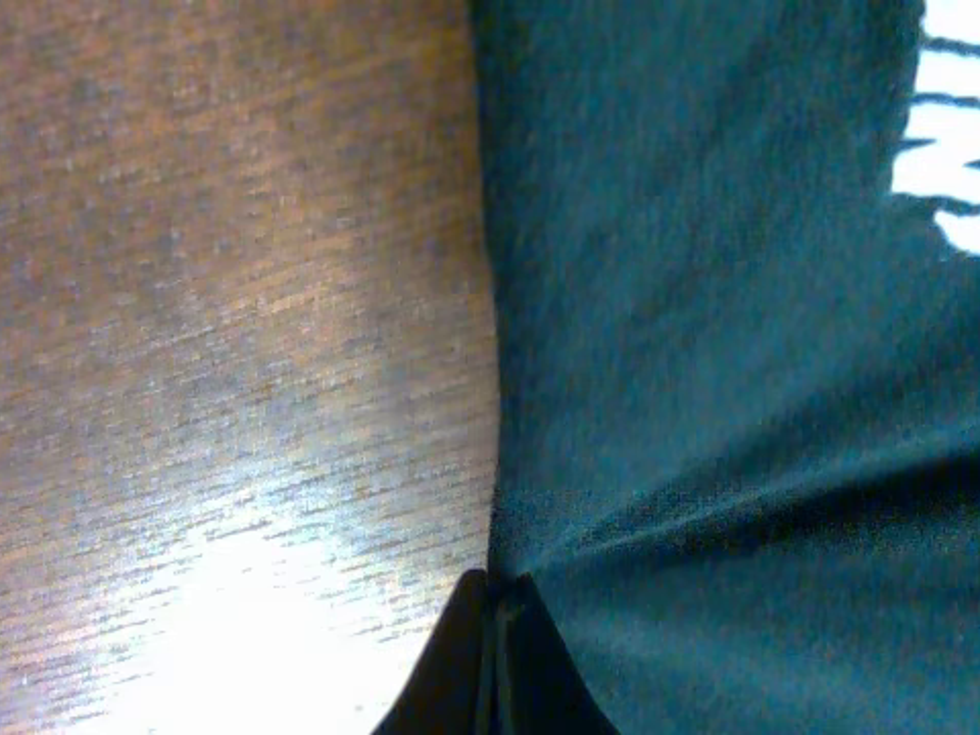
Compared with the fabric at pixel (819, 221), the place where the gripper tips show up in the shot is lower.
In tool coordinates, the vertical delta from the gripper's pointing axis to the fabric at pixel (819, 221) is 5 cm up.
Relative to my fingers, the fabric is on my right.
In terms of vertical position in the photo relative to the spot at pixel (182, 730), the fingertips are further up.
